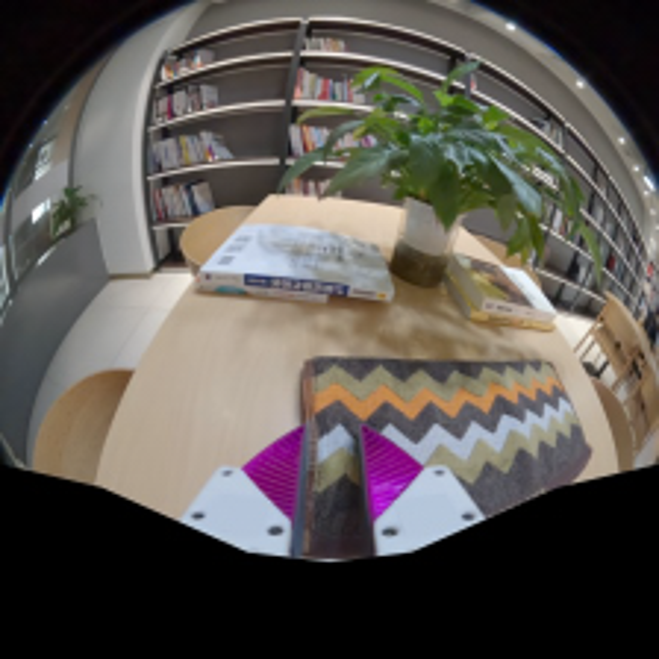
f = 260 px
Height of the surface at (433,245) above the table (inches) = 2.8
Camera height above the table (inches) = 7.6
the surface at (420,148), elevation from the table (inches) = 8.2
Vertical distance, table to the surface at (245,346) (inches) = 0.0
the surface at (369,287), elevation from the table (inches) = 1.2
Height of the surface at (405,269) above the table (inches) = 0.9
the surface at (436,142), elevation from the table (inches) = 8.6
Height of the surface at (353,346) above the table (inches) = 0.0
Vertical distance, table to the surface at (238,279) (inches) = 1.1
